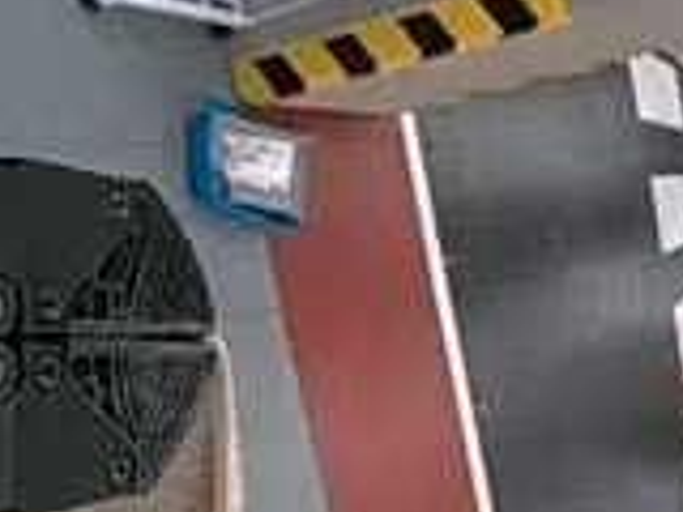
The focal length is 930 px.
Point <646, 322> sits eighteen feet from the camera.
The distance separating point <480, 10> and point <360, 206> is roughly three feet.
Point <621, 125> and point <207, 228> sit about fourteen feet from each other.
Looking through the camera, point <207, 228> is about seven feet away.
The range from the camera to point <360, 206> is nine feet.
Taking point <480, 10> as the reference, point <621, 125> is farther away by thirteen feet.
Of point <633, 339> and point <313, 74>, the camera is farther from point <633, 339>.
